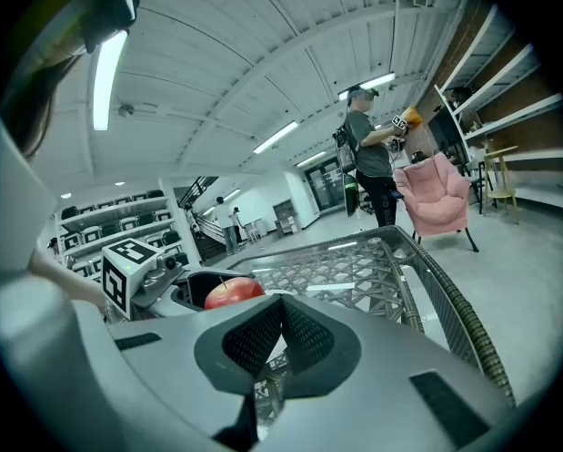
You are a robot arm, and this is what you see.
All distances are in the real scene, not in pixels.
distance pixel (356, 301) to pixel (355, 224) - 3.32 m
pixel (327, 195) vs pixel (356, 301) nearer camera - pixel (356, 301)
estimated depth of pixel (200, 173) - 3.19 m
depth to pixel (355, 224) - 3.04 m
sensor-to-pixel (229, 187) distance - 4.82 m
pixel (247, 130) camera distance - 2.78 m
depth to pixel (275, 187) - 4.81 m
